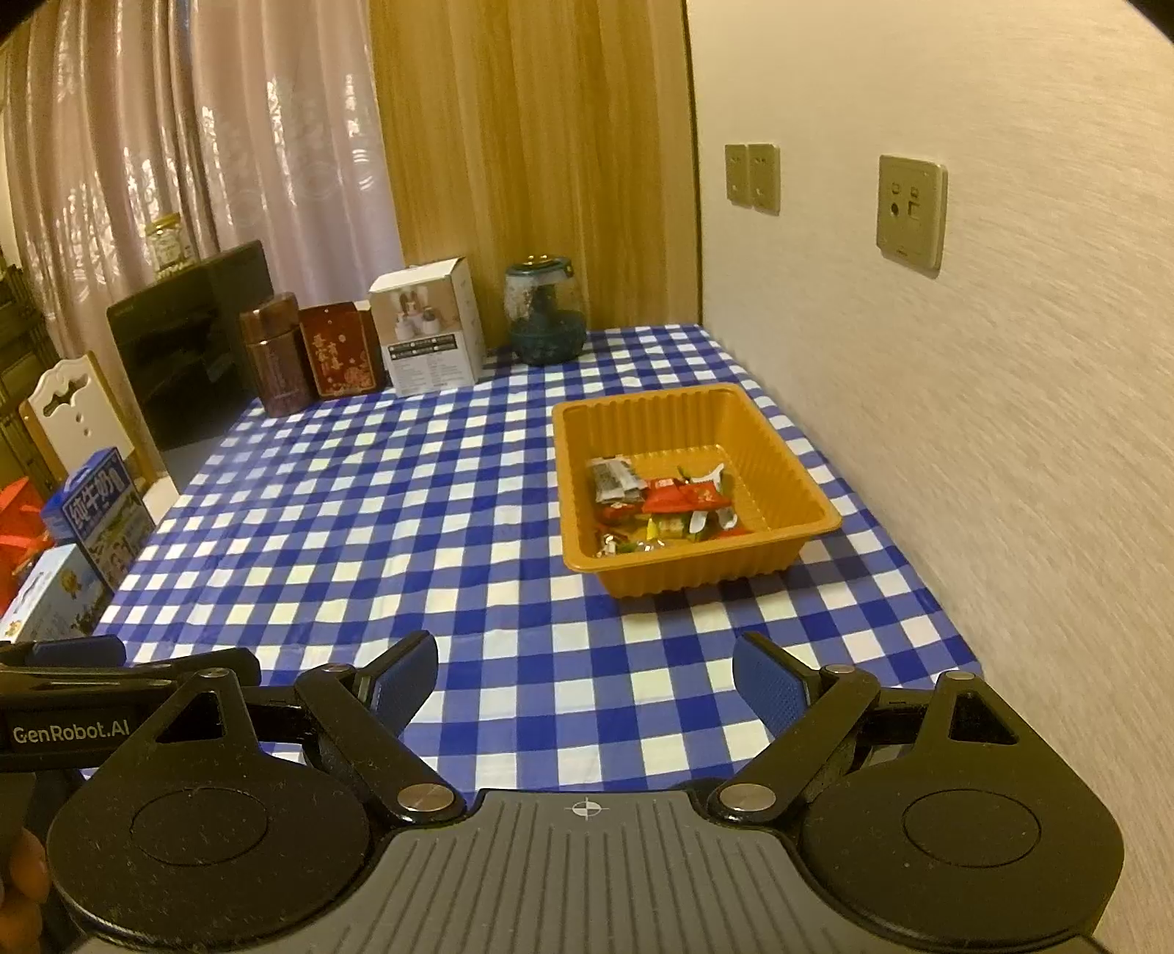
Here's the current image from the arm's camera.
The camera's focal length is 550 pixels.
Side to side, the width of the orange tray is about 21.8 cm.
